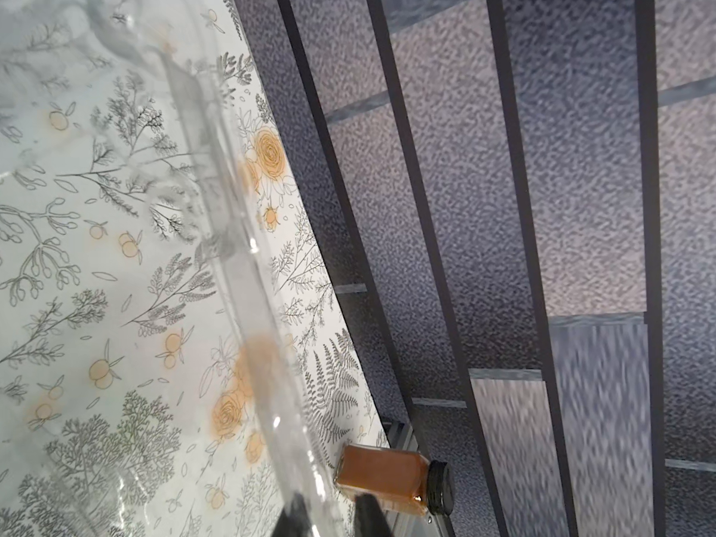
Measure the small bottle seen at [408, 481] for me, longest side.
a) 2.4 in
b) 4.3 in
b

